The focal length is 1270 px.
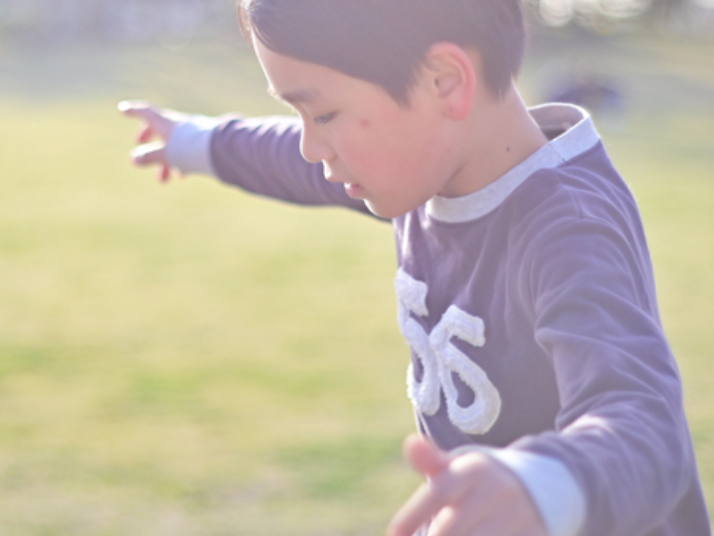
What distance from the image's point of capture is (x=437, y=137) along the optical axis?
1.50 metres

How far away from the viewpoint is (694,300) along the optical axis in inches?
312

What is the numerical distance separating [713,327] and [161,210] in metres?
5.52

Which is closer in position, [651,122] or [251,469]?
[251,469]

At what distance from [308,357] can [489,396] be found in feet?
15.8

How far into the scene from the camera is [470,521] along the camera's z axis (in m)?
1.04

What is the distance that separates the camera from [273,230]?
411 inches

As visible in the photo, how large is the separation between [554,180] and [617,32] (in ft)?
91.2

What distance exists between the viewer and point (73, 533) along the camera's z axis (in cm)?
381

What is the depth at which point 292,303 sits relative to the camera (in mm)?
7636

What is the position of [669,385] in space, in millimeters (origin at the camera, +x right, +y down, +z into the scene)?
(303, 114, 1289)

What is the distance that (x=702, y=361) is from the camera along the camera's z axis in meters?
6.45

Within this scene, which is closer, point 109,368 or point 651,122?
point 109,368

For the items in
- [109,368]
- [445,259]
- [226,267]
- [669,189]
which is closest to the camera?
[445,259]

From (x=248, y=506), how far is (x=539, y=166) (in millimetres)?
2835

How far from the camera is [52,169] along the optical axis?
44.5 ft

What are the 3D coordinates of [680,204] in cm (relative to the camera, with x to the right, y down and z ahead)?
(294, -59, 1201)

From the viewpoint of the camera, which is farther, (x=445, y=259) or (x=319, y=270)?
(x=319, y=270)

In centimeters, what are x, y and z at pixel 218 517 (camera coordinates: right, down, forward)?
(-44, 79, 402)

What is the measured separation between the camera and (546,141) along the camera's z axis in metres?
1.61

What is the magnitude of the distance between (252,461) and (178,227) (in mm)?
5892

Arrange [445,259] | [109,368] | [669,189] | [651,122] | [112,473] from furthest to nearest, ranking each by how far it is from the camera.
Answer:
[651,122] → [669,189] → [109,368] → [112,473] → [445,259]

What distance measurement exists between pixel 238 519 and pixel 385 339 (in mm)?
2790
